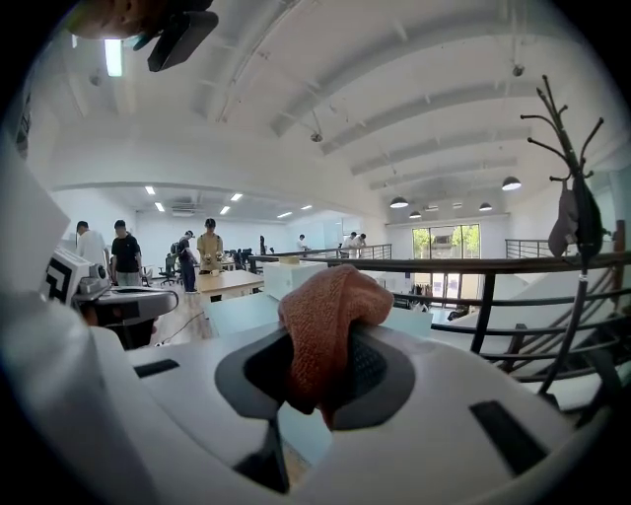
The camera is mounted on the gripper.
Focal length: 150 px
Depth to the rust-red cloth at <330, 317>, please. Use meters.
About 0.082m.
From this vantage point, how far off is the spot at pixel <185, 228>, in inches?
About 177.4in.
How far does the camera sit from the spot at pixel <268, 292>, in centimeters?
About 109.7cm.
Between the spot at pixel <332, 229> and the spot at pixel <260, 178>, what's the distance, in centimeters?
About 369.0cm.
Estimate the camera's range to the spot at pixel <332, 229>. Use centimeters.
About 587.5cm.
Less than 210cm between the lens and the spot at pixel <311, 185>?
No.
